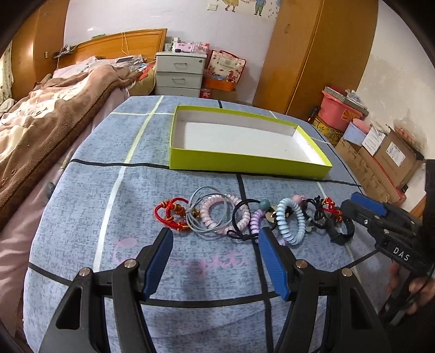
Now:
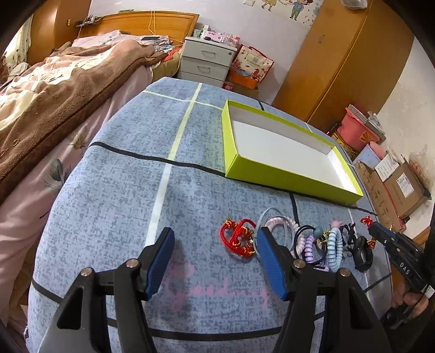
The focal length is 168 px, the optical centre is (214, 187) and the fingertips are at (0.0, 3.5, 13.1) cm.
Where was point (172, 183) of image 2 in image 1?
[125, 180]
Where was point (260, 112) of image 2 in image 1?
[214, 110]
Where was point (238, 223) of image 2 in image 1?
[170, 201]
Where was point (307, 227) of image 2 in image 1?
[249, 200]
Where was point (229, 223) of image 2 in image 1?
[164, 203]
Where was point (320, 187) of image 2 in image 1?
[275, 164]
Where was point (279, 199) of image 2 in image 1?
[222, 181]
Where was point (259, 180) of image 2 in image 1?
[200, 166]
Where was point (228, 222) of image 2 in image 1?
[163, 202]
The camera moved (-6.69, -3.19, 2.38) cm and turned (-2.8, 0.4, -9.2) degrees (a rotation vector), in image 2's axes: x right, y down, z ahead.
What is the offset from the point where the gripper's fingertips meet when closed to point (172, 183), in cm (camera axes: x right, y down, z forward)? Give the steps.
In image 1: (125, 180)
Lens distortion: too large to triangulate
Estimated depth ≈ 16.0 cm
Right of the camera = (x − centre x) × depth ÷ focal length = (172 − 214) × 16.0 ÷ 168 = -4.0 cm
Down from the camera = (y − centre y) × depth ÷ focal length = (183 − 187) × 16.0 ÷ 168 = -0.4 cm
Offset = (right, down, depth) − fingertips = (-4.0, -0.4, 16.0) − (0.0, 3.5, 13.1) = (-4.0, -3.9, 2.9) cm
Would the fingertips close on that exact spot? no
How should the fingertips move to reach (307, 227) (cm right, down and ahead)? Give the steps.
In image 1: (249, 200)
Lens distortion: too large to triangulate
Estimated depth ≈ 15.9 cm
Right of the camera ≈ 10.1 cm
Down from the camera ≈ 4.4 cm
Offset = (right, down, depth) − fingertips = (10.1, 4.4, 15.9) − (0.0, 3.5, 13.1) = (10.1, 0.9, 2.8) cm
Would the fingertips close on that exact spot? no
